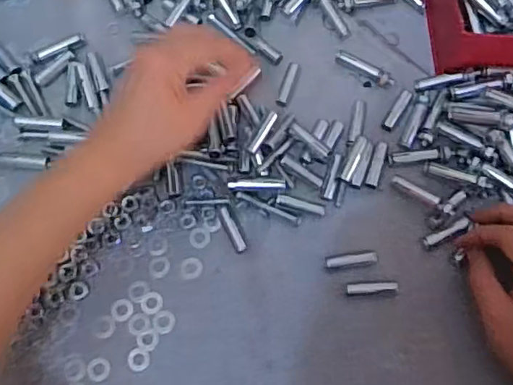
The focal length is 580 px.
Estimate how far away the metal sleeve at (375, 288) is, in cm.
44.3
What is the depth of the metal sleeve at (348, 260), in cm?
45.3
